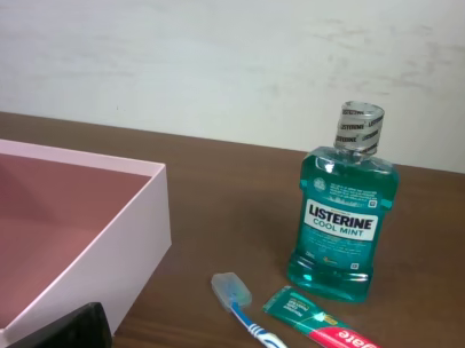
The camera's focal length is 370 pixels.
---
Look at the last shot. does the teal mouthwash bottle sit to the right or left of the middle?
right
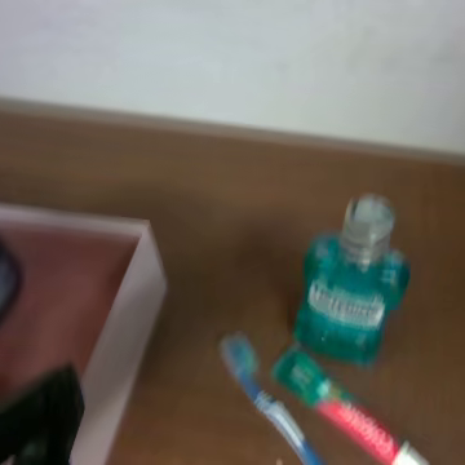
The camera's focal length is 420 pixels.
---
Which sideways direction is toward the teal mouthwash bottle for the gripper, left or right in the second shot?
right
